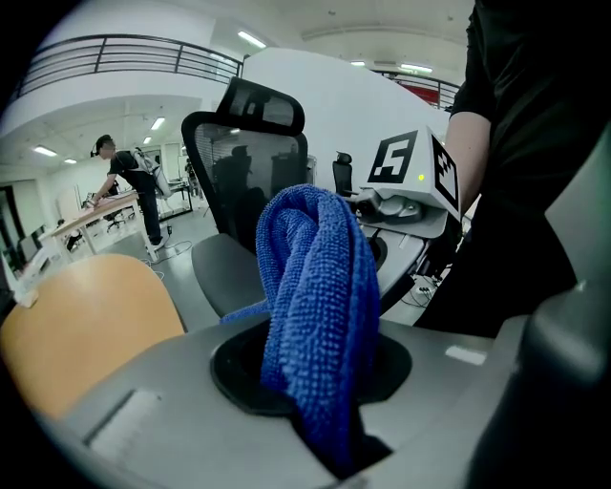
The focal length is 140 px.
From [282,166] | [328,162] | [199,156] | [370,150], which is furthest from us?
[328,162]

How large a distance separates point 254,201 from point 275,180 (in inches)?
4.59

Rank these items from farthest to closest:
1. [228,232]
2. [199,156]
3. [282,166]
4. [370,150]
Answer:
[370,150], [282,166], [228,232], [199,156]

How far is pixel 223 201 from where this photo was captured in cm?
41.1

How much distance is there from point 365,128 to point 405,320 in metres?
2.45

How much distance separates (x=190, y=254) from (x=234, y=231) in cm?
155.7

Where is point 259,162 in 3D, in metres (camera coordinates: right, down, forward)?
(-0.171, -0.276, 0.464)

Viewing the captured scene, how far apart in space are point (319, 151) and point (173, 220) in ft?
9.71

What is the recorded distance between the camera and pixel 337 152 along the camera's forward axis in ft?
5.99

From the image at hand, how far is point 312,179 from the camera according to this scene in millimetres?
2019

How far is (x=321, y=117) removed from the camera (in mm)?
1923

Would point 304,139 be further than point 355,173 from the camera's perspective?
No

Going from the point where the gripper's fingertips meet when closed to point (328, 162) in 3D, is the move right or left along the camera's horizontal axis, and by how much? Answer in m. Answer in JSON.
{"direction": "right", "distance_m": 0.353}

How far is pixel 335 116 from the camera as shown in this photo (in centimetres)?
182.8

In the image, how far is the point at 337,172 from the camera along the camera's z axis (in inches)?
72.78

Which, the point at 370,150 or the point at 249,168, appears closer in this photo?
the point at 249,168

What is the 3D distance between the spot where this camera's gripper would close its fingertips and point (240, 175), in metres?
0.48

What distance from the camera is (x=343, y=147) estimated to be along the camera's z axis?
2008 millimetres

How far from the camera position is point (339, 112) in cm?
177.7

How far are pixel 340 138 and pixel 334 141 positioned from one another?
0.359ft

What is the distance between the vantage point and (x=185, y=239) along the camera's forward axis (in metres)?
1.67

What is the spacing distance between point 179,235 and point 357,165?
292.8cm

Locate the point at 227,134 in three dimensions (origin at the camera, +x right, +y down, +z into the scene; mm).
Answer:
(-254, -338, 364)

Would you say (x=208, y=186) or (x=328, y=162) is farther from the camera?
(x=328, y=162)

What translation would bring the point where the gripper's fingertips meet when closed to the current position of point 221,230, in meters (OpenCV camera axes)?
(-0.283, -0.083, 0.315)

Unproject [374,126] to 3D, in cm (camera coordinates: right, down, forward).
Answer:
(99.3, -166.9, 167.4)
